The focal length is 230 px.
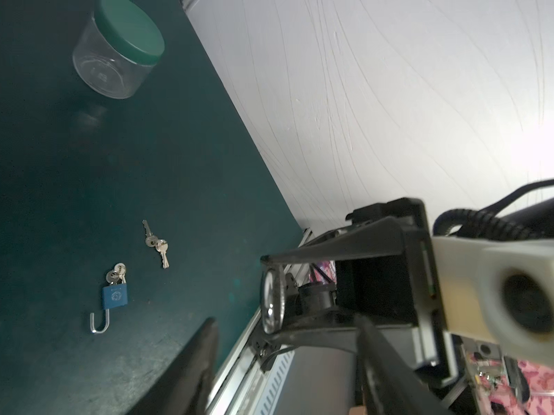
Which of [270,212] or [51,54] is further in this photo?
[270,212]

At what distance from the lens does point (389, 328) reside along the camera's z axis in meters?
0.121

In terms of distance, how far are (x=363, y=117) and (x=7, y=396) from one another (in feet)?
2.274

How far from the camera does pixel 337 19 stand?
53.4cm

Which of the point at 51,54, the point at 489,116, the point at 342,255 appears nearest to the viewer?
the point at 342,255

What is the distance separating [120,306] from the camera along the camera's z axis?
301 mm

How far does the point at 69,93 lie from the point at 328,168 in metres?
0.557

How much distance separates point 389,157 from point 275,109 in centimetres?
34.0

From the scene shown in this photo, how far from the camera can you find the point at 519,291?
8.0 centimetres

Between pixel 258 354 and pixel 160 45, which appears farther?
pixel 258 354

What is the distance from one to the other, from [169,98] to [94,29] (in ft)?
0.574

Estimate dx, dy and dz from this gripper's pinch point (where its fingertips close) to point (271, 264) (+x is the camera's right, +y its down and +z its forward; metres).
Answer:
(-0.005, -0.019, 0.030)

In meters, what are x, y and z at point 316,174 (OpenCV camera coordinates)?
(0.120, -0.094, 0.690)

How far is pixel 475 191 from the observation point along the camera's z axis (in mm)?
541

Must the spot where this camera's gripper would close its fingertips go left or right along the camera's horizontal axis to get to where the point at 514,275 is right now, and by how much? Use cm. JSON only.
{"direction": "right", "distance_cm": 8.1}

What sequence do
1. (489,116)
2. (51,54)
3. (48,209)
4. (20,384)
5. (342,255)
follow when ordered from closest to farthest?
(342,255) → (20,384) → (48,209) → (51,54) → (489,116)

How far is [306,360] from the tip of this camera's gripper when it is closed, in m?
0.520

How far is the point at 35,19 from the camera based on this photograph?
1.081 feet

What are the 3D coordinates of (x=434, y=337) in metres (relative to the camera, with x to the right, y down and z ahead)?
(0.088, 0.067, 0.128)

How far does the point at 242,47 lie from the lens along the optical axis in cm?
64.8

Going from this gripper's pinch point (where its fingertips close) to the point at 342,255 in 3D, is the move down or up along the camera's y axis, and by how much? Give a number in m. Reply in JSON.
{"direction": "up", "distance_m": 0.023}

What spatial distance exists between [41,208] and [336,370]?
2.183 feet

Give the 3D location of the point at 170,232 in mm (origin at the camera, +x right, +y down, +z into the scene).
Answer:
(-170, 37, 384)

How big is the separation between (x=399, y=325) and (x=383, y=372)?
5.9 centimetres

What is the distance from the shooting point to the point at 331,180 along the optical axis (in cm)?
67.7

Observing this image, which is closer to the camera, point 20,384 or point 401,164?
point 20,384

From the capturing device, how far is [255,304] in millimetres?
477
